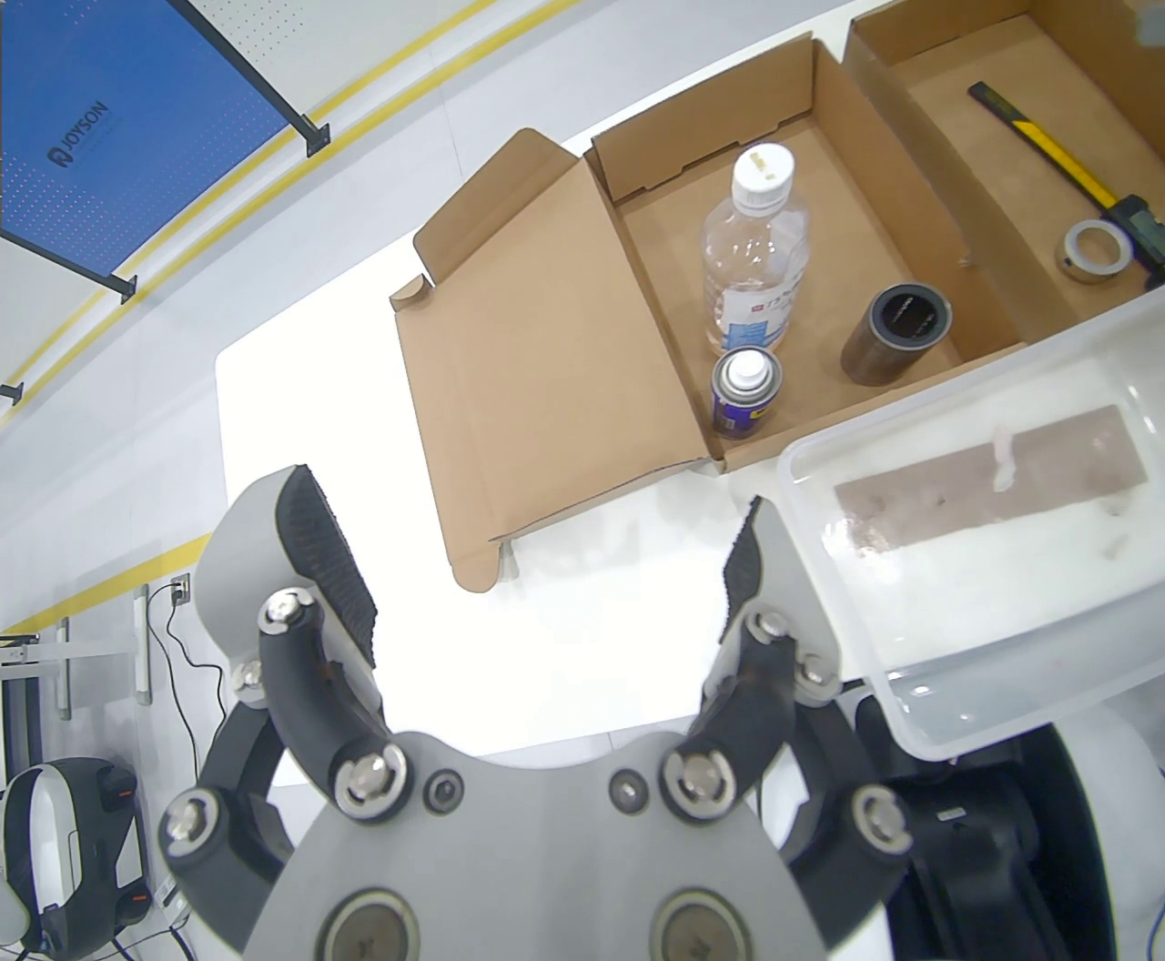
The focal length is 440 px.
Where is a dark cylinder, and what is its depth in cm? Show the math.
Position in the image: (904, 321)
Opposite edges: (869, 306), (916, 359)
Apparent size = sqrt((916 - 869)^2 + (359 - 306)^2) = 71 px
Physical size: about 4.8 cm
Distance = focal length * physical size / apparent size = 440 * 4.8 / 71 = 29.7 cm
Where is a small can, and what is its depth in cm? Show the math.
Position in the image: (746, 379)
Opposite edges: (712, 392), (777, 392)
Apparent size = 777 - 712 = 65 px
Physical size: about 4.1 cm
Distance = focal length * physical size / apparent size = 440 * 4.1 / 65 = 27.8 cm
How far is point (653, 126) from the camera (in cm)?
37.9
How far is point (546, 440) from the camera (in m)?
0.396
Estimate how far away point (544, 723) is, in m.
0.398
